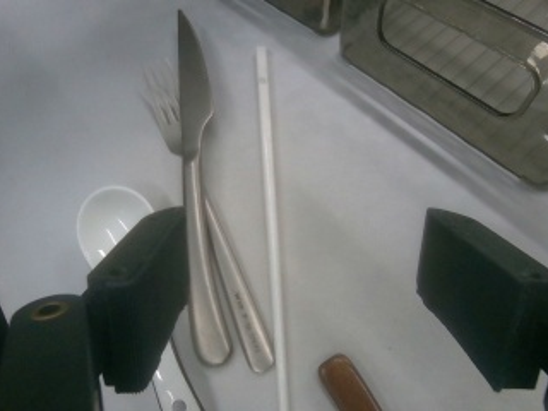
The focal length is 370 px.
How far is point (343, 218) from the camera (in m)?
0.199
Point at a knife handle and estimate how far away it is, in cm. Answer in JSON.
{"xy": [211, 339], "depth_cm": 17.7}
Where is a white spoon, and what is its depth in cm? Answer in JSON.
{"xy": [115, 208], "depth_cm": 19.9}
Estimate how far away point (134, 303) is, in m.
0.067
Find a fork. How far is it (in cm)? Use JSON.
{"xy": [163, 101], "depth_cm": 25.2}
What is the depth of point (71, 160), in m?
0.241
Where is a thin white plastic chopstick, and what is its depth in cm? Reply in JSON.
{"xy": [261, 53], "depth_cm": 25.8}
